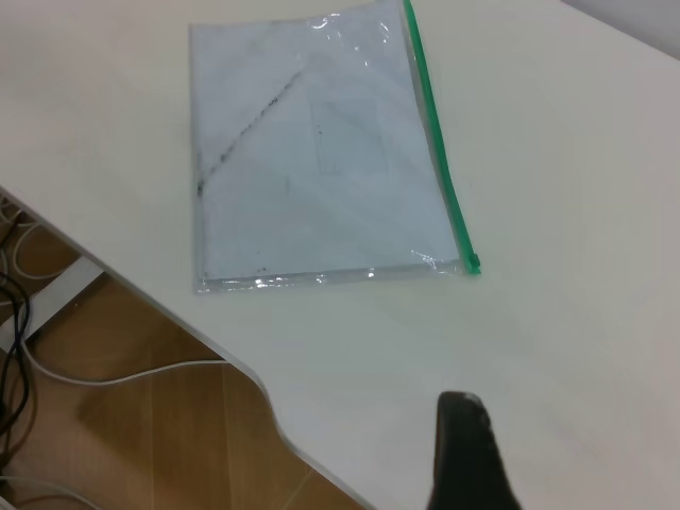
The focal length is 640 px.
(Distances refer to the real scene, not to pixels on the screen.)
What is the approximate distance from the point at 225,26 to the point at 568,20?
383mm

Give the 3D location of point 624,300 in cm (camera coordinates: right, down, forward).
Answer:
(24.3, 3.3, 54.7)

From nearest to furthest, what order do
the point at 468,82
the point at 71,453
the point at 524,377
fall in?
1. the point at 524,377
2. the point at 468,82
3. the point at 71,453

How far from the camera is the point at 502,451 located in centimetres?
47.1

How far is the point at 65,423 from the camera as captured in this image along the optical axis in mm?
1308

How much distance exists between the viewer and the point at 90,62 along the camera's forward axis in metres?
0.648

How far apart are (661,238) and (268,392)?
0.376 m

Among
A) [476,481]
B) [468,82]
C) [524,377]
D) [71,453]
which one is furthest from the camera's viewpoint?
[71,453]

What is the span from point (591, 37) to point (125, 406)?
3.560 feet

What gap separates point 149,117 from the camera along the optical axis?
616 mm

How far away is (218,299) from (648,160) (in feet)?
1.419

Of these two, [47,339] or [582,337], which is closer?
[582,337]

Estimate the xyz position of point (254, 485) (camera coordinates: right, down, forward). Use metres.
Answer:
(-0.155, 0.438, 1.265)

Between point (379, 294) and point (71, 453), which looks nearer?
point (379, 294)

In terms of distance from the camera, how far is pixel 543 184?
1.994 ft

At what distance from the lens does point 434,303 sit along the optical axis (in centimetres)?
53.2

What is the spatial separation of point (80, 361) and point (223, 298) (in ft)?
3.226

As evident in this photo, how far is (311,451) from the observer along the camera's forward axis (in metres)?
0.461

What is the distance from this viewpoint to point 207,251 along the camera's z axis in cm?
54.1

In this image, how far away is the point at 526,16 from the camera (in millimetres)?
735

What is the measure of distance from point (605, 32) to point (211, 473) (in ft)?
3.344

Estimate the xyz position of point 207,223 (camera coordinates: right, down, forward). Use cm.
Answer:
(-10.9, -3.2, 55.6)
